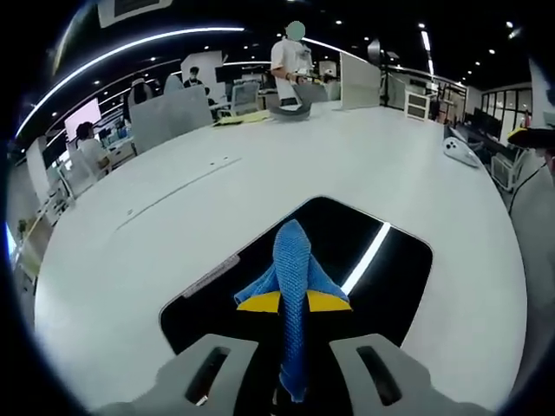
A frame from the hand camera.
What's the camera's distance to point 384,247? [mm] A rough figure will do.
157 mm
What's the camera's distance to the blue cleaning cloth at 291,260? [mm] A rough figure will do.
120 mm
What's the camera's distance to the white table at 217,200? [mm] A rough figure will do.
245 mm
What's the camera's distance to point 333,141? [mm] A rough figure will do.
415 mm
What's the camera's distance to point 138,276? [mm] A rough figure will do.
144 mm
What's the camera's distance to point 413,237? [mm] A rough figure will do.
161 mm
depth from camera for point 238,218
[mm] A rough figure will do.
212 mm
